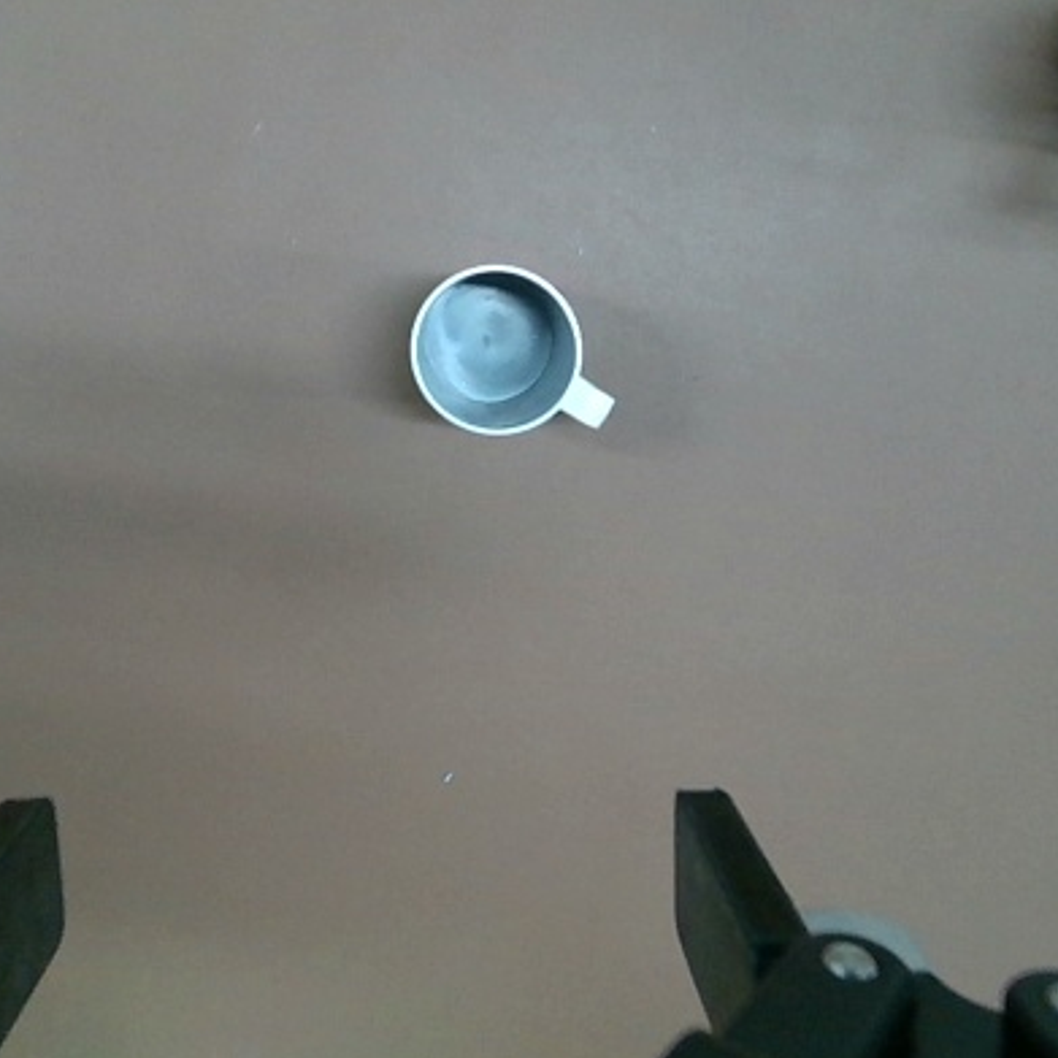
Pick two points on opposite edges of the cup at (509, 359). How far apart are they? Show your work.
Real size ≈ 9.4 cm
Endpoints: (501, 267), (516, 431)
Size in pixels = √((516 - 501)² + (431 - 267)²) = 165 px
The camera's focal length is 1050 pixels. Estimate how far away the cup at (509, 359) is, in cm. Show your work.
Depth = focal length × real size / size in pixels = 1050 × 9.4 / 165 = 59.8 cm
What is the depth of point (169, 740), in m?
0.629
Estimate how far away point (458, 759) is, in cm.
62.7
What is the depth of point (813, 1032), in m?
0.094
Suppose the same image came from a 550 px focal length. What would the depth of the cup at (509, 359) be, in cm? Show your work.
Depth = focal length × real size / size in pixels = 550 × 9.4 / 165 = 31.3 cm
